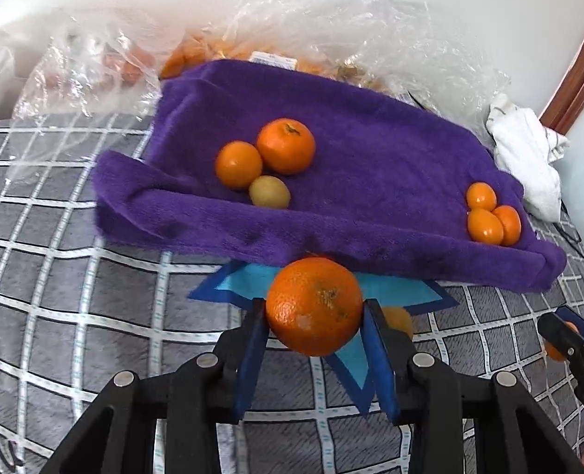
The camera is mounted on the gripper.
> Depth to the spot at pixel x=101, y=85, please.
About 199 mm from the camera.
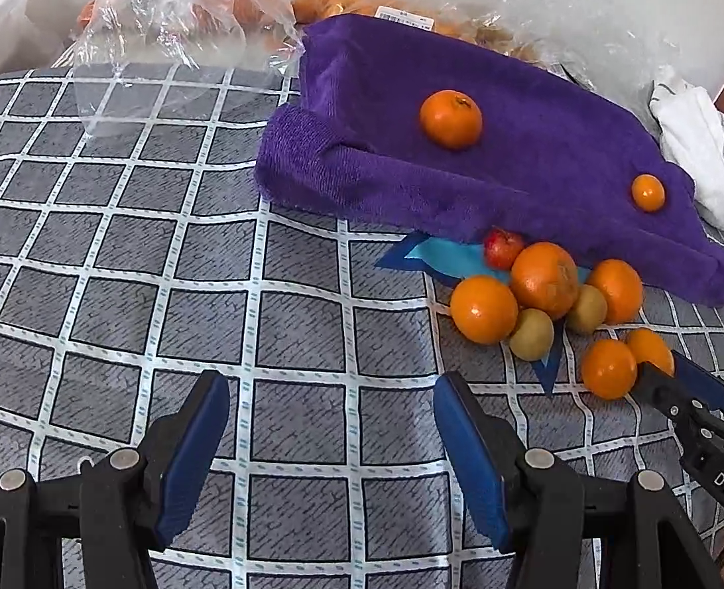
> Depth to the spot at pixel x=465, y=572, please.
About 132 mm from the camera.
